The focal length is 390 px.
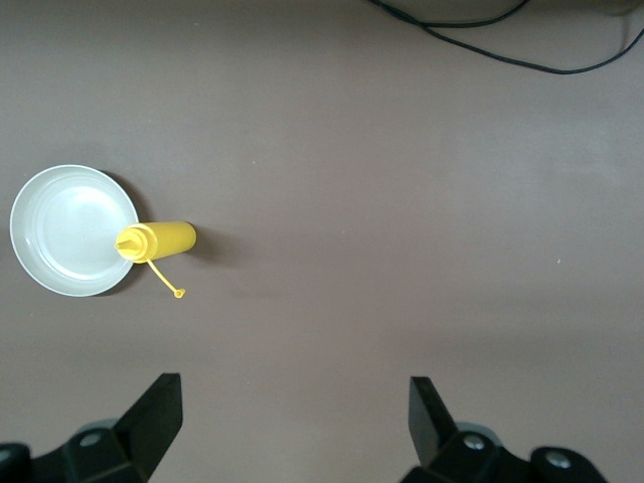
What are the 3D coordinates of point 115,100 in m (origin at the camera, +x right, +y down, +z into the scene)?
(-0.316, -0.216, 0.583)

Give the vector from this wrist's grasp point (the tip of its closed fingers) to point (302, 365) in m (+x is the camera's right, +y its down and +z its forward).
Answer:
(-0.024, 0.133, 0.447)

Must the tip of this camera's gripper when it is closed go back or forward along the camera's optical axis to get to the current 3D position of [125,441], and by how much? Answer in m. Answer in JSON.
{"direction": "back", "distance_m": 0.052}

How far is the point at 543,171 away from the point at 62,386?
0.826 m

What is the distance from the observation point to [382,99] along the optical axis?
0.569 m

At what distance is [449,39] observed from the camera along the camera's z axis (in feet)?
1.825

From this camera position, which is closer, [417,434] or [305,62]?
[417,434]

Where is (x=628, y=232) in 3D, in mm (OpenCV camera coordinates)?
(453, -15, 575)

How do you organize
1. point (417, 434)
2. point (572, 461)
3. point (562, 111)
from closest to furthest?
point (572, 461)
point (417, 434)
point (562, 111)

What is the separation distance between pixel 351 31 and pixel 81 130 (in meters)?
0.434

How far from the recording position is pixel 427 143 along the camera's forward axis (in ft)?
1.880

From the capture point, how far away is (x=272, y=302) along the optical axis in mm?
603

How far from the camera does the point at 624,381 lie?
595 mm

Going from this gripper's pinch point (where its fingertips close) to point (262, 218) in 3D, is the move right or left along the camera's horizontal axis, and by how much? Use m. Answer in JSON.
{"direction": "left", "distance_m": 0.084}

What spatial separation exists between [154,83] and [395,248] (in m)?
0.439

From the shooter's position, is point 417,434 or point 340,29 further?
point 340,29

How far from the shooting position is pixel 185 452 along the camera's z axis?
63.1 centimetres

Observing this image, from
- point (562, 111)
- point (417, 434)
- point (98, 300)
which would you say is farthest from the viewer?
point (98, 300)

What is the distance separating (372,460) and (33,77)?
793mm

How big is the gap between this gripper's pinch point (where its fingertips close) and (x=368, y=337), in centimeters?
45.4

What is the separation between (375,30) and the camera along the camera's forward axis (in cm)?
56.0

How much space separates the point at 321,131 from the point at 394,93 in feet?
0.396

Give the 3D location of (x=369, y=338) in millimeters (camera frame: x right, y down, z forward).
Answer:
(70, 148, 603)

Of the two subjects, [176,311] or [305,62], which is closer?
[305,62]

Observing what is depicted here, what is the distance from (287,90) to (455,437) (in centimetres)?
55.0

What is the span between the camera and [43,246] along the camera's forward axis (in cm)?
59.7

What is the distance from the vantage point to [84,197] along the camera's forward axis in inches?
23.21
